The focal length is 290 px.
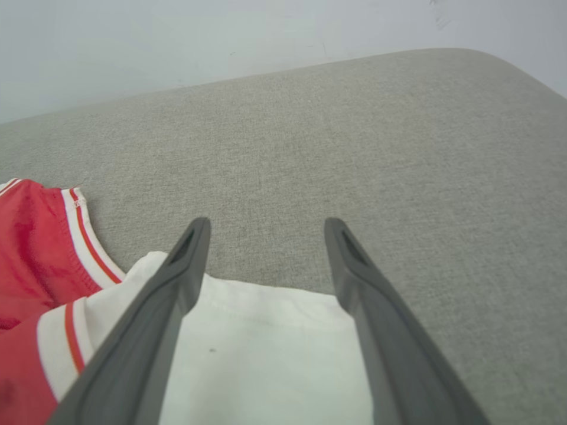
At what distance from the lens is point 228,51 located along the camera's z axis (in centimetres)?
50.6

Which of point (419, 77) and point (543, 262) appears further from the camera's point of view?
point (419, 77)

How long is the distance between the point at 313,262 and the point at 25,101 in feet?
2.208

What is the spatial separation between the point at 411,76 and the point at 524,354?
288mm

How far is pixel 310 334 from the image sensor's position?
0.469 feet

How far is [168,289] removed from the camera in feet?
0.247

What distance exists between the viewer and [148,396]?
58mm

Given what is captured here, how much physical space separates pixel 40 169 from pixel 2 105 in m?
0.441

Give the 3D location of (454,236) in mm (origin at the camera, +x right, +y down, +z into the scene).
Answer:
(105, 15, 183)

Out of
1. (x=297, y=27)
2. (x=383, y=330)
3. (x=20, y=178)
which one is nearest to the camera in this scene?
(x=383, y=330)

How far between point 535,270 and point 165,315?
0.196 metres

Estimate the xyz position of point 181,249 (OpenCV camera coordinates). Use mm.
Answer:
(-32, 12, 90)

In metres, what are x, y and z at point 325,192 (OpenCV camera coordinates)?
(0.030, -0.015, 0.212)

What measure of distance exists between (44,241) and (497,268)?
0.956 feet

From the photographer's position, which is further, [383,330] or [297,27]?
[297,27]

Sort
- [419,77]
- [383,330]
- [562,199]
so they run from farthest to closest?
1. [419,77]
2. [562,199]
3. [383,330]

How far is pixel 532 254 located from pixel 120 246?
0.845 ft

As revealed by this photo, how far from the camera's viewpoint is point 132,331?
2.49 inches

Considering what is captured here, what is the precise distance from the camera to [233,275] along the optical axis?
17.4 centimetres

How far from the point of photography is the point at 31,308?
5.97 inches

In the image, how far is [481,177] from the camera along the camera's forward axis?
21.3 centimetres

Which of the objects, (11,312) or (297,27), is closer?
(11,312)

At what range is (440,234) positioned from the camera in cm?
18.4
